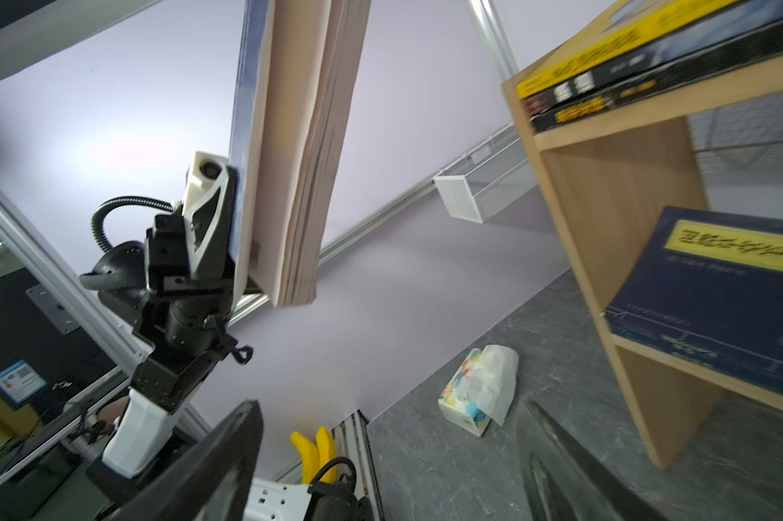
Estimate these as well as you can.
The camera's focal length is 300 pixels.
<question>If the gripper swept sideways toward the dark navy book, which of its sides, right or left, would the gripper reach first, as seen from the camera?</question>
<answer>Left</answer>
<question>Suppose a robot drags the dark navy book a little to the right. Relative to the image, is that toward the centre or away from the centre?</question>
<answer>Away from the centre</answer>
